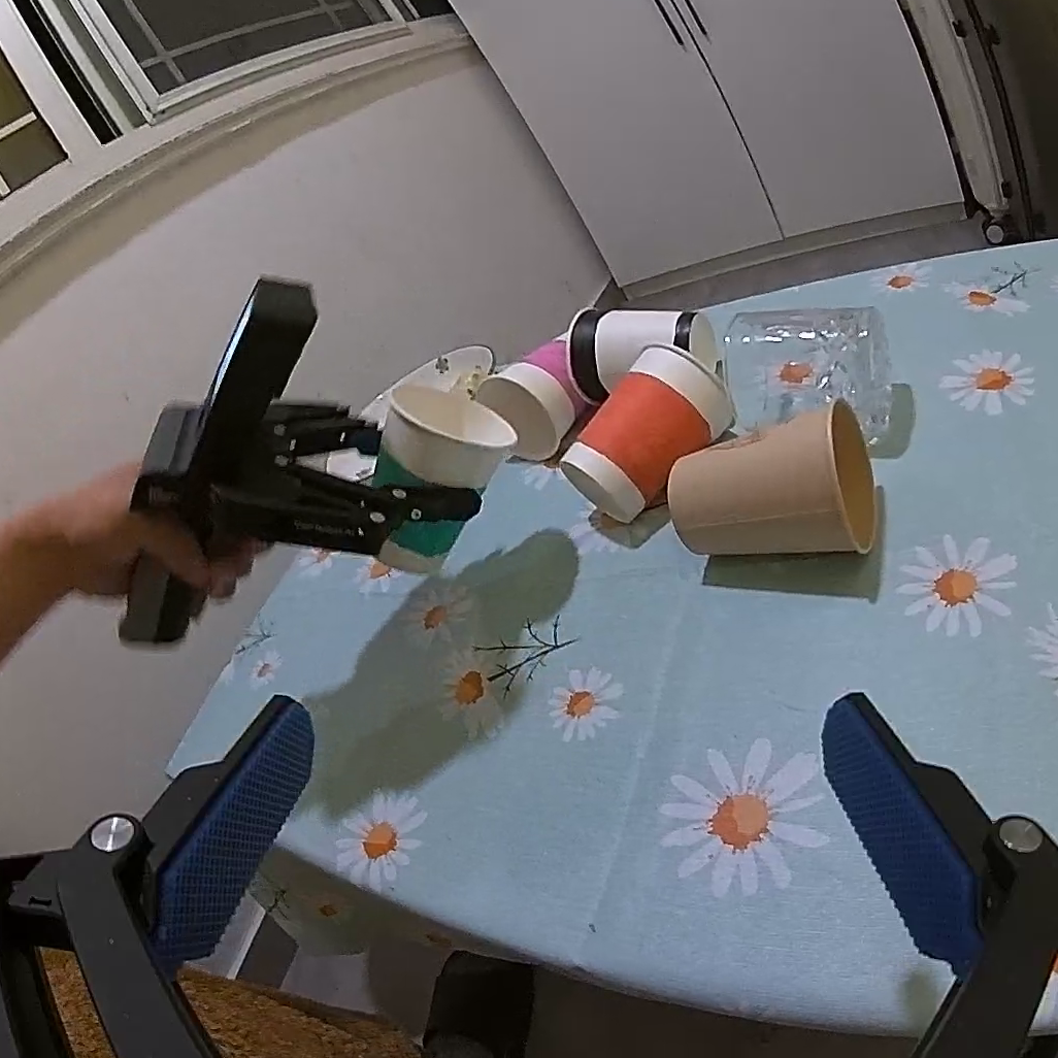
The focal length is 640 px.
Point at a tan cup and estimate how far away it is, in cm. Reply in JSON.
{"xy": [797, 484], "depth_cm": 24.8}
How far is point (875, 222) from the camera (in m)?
1.310
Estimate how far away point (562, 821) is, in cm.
25.3
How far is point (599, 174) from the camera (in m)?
1.469
